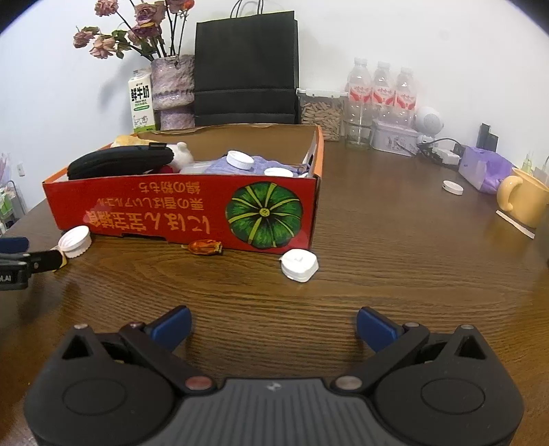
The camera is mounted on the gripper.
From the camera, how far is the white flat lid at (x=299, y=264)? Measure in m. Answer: 0.192 m
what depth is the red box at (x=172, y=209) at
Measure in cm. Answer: 20.4 cm
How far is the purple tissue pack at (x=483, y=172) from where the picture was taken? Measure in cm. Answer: 35.5 cm
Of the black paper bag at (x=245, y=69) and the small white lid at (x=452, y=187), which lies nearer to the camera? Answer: the small white lid
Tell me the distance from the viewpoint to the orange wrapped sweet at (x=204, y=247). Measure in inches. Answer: 8.3 in
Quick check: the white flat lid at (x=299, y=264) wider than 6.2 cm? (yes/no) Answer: no
